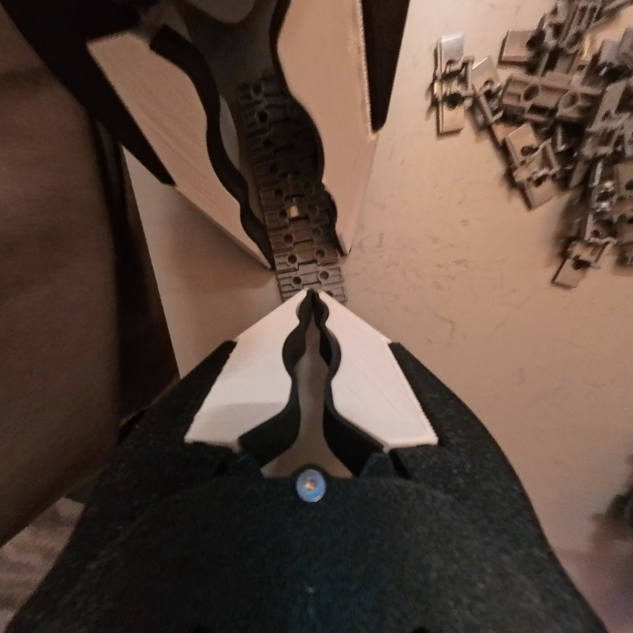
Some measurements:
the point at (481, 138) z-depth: 133 millimetres
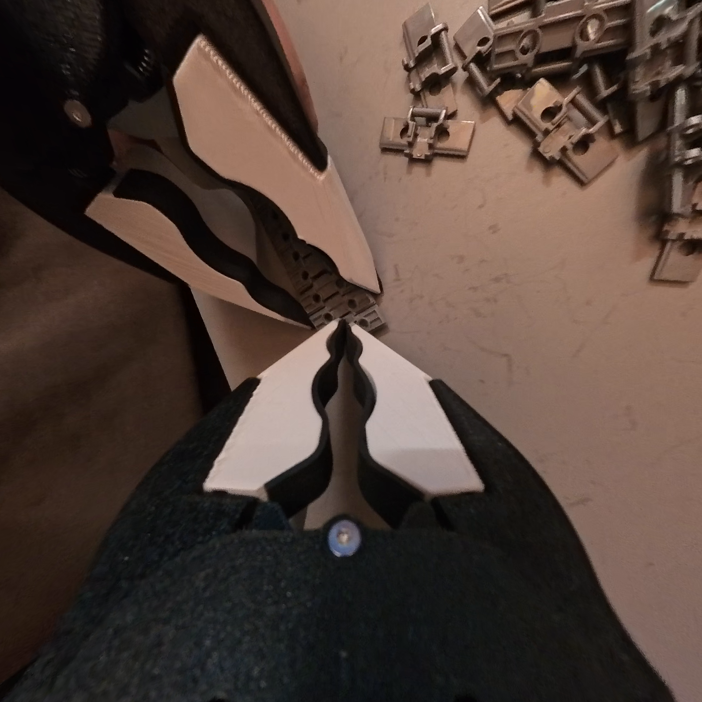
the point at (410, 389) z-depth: 92 millimetres
